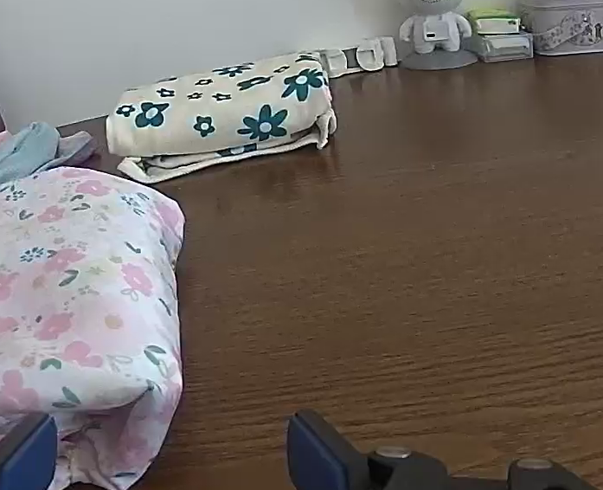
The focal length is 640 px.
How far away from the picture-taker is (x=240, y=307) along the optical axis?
28.9 cm

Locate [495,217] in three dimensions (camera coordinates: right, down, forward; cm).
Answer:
(10.3, -1.5, 33.0)

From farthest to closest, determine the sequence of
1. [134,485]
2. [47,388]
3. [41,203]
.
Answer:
[41,203], [134,485], [47,388]

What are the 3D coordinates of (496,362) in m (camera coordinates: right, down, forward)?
(0.072, 0.042, 0.228)

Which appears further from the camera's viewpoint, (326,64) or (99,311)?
(326,64)

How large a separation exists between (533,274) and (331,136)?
250 mm

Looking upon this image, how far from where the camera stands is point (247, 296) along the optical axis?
0.30 m

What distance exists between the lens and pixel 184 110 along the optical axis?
0.46m

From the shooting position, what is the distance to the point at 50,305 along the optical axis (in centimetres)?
20.9

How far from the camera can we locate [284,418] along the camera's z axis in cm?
21.9

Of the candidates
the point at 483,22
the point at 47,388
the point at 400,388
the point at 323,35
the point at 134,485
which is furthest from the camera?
the point at 323,35

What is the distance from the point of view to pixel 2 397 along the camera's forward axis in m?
0.15

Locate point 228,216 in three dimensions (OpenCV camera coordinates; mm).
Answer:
(-43, -17, 384)

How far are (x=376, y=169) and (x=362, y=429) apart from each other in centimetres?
23.7

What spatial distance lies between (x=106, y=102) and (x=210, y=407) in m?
0.58

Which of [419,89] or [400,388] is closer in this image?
[400,388]

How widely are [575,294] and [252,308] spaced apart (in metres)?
0.14

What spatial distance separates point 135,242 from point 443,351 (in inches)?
5.03

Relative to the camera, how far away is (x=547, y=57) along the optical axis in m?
0.63

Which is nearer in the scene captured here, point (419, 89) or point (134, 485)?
point (134, 485)

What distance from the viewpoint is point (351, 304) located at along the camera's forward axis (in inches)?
10.95

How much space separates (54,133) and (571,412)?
20.07 inches

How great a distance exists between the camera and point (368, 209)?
36.4 centimetres
